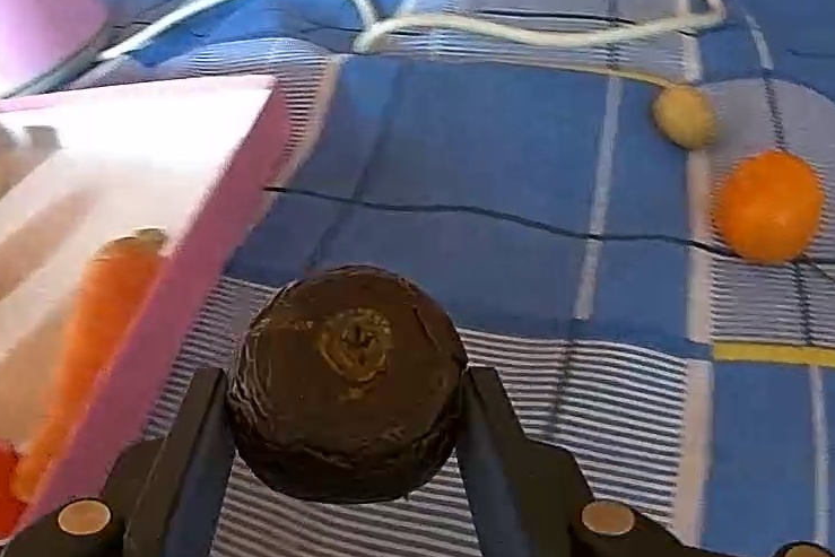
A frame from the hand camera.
(1) Any idea how wide the dark brown wrinkled round fruit at pixel 346,381 is?
Solution: approximately 1.5 inches
(2) Who is nearer to the camera, the small pale round fruit at pixel 681,115 or the dark brown wrinkled round fruit at pixel 346,381?
Solution: the dark brown wrinkled round fruit
